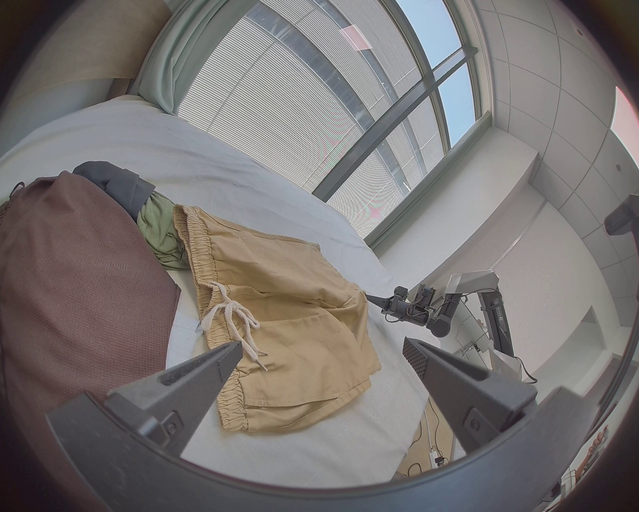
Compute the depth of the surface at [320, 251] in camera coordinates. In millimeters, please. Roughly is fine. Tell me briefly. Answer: Estimated at 637 mm.
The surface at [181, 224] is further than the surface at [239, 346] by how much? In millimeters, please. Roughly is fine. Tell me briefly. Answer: Estimated 128 mm.
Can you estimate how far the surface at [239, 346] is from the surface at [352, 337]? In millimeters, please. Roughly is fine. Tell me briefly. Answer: About 307 mm apart.
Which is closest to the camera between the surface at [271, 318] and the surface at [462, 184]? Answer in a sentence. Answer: The surface at [271, 318] is closest.
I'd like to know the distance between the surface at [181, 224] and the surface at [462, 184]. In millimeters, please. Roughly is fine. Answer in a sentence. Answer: It's about 2528 mm.
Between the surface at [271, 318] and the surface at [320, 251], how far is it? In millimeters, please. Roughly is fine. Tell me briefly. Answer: Around 398 mm, point to point.
